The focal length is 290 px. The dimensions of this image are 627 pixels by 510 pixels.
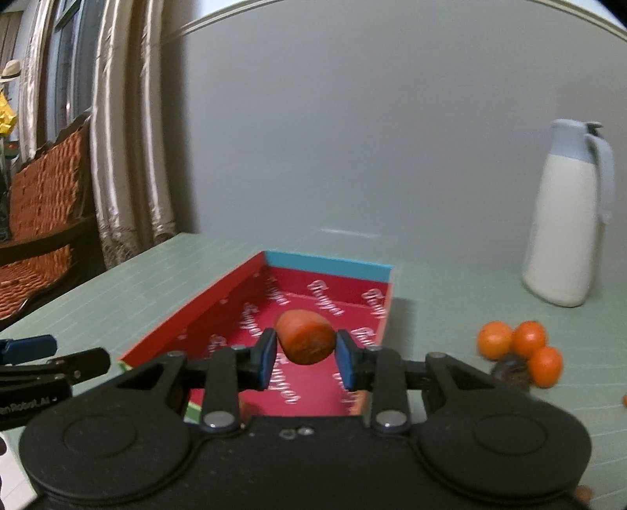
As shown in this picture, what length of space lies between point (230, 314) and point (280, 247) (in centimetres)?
25.8

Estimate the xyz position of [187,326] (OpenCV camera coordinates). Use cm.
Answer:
(-10.8, 5.4, 24.8)

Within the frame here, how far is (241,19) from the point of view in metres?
0.45

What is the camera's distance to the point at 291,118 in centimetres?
50.9

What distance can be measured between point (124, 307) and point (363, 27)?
0.60m

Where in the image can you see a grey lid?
(569, 140)

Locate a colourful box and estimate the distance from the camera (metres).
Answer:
(327,265), 0.343 metres

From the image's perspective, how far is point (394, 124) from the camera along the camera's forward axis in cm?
44.0

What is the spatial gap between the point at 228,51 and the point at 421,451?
70.4 cm

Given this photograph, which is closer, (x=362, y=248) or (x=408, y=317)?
(x=408, y=317)

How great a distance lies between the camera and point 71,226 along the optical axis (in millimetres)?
580

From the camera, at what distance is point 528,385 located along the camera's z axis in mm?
179

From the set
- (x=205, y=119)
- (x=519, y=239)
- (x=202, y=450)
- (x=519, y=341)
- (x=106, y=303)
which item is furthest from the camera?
(x=205, y=119)

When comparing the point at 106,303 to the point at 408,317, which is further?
the point at 106,303

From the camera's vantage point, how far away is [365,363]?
96 mm

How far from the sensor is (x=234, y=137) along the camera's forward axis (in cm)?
57.3

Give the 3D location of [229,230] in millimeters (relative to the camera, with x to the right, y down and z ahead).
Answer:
(-178, -85, 667)

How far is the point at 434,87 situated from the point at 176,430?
53.0 centimetres

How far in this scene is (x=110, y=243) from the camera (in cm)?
61.4
